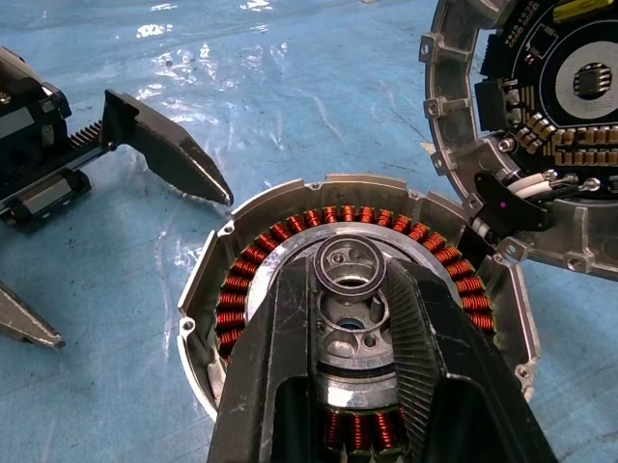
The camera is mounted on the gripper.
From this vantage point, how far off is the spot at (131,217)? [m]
Approx. 0.174 m.
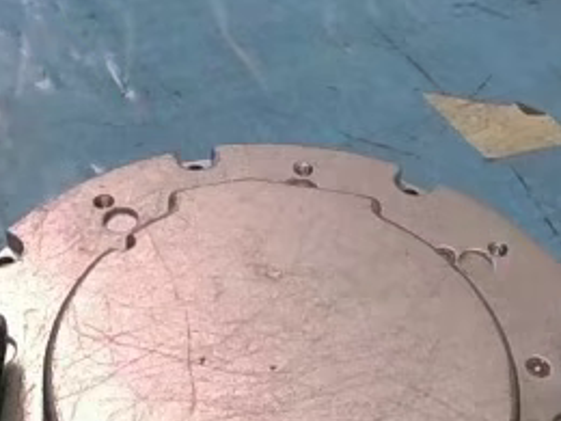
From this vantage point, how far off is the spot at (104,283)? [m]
Approx. 0.100 m.
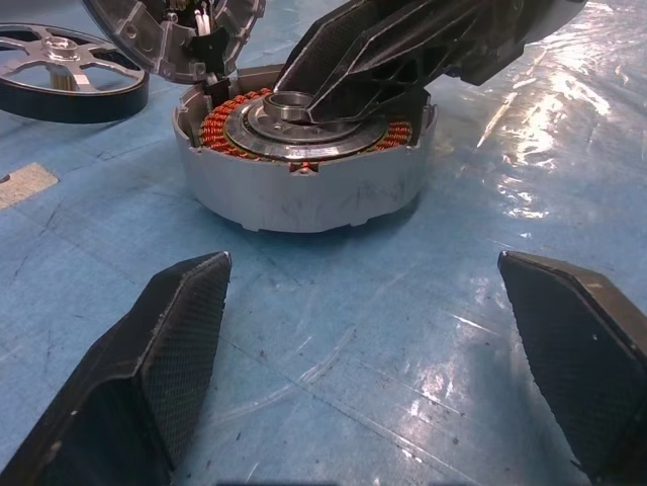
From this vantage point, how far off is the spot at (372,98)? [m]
Approx. 0.136 m.
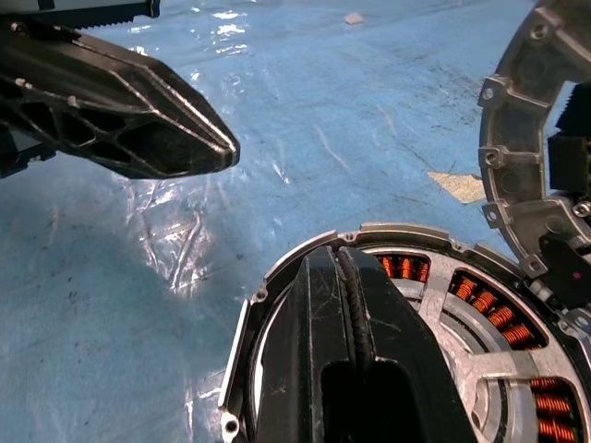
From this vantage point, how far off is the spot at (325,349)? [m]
Approx. 0.061 m.
